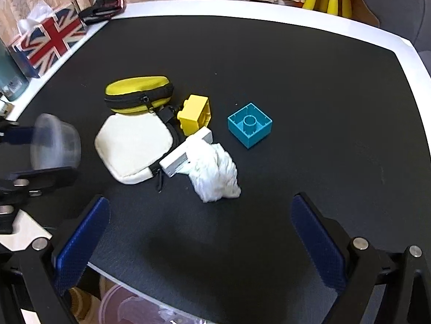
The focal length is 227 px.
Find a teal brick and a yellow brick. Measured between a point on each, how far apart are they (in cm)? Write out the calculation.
Teal brick: pixel (250, 124), depth ~ 22.3 cm
Yellow brick: pixel (195, 113), depth ~ 21.7 cm
Offset in the image plane ~ 5.6 cm
Depth offset = 22.3 - 21.7 = 0.6 cm
Total distance = sqrt(offset in the image plane**2 + depth offset**2) = sqrt(5.6**2 + 0.6**2) = 5.6 cm
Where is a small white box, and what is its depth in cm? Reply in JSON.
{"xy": [186, 152], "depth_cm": 20.6}
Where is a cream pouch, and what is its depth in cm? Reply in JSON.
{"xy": [134, 150], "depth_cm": 21.7}
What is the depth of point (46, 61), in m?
0.389
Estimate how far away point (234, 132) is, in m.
0.224
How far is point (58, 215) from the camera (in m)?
0.203
